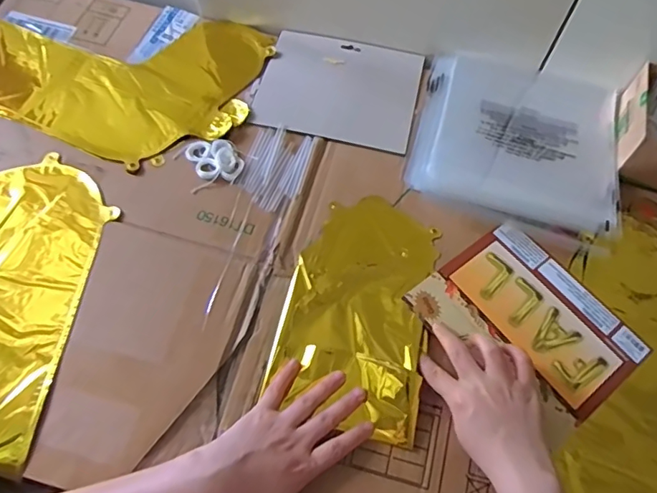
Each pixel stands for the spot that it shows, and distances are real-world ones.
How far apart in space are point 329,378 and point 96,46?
1.763 ft

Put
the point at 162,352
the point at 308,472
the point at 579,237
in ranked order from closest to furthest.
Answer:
the point at 308,472 < the point at 162,352 < the point at 579,237

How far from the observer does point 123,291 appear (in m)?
0.538

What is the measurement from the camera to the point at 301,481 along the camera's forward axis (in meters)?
0.445

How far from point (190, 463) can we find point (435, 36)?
566mm

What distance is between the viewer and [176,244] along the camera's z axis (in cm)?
56.3

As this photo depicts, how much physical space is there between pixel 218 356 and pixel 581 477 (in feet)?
1.157

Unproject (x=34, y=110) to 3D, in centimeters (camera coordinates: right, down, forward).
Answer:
(-35.6, -16.4, 63.2)

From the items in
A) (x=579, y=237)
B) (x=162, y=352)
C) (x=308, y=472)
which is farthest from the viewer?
(x=579, y=237)

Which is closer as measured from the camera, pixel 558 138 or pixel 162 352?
pixel 162 352

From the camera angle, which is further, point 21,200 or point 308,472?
point 21,200

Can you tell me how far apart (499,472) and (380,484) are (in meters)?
0.106

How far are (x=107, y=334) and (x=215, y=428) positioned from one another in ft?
0.467

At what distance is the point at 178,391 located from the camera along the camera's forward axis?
49.3 centimetres

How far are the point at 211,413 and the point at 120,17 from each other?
0.553 meters

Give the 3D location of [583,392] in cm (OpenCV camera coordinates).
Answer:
(24.2, 13.8, 49.6)

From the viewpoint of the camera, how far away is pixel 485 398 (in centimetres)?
44.5

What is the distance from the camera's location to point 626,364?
512 mm

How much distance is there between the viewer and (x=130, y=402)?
0.488 m

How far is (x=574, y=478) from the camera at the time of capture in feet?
1.529

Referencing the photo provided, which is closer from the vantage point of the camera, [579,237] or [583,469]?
[583,469]

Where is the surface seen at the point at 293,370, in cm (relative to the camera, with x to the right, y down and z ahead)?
(-3.4, 11.9, 49.9)

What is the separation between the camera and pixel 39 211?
578mm
